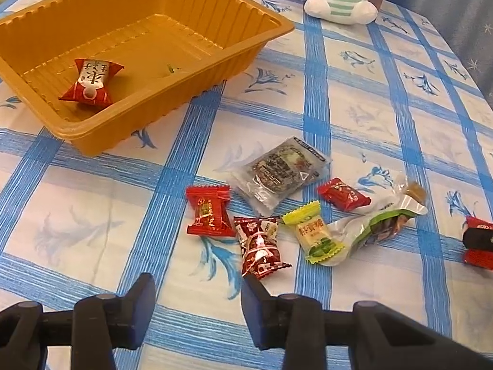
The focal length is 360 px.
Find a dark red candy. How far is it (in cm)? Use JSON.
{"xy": [262, 244], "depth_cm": 24.3}
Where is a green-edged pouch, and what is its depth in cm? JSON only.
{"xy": [381, 226], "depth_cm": 24.8}
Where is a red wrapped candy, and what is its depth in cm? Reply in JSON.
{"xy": [209, 211], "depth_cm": 25.3}
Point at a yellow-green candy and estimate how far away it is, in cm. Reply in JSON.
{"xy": [317, 238], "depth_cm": 25.1}
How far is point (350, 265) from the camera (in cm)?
25.4
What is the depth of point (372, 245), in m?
0.268
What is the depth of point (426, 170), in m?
0.329
